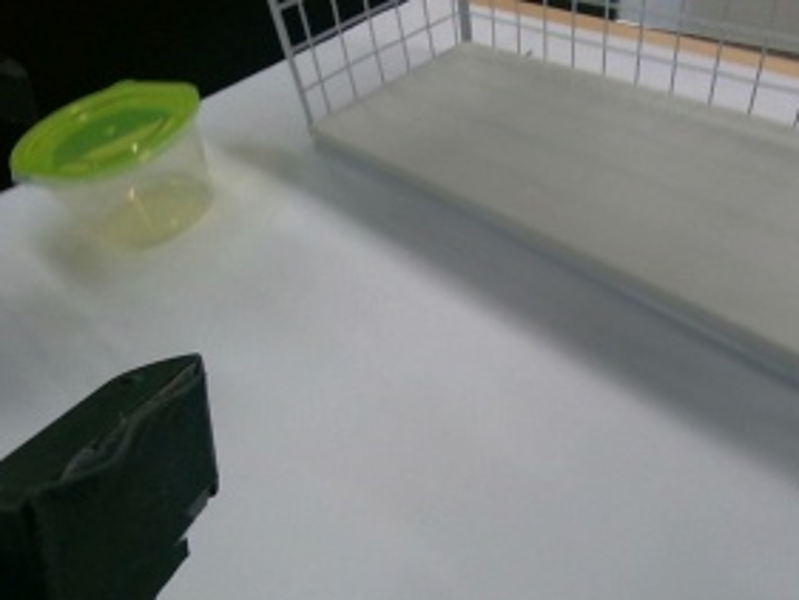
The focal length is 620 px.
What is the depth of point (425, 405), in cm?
26.4
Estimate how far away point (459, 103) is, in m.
0.405
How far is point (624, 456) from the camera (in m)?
0.235
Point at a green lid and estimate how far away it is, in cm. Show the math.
Location: (109, 132)
Endpoints: (11, 172), (198, 95)
Size in pixels = √((198 - 11)² + (172 - 95)²) = 202 px
True size ≈ 10.8 cm
Depth = focal length · true size / size in pixels = 620 · 10.8 / 202 = 33.1 cm
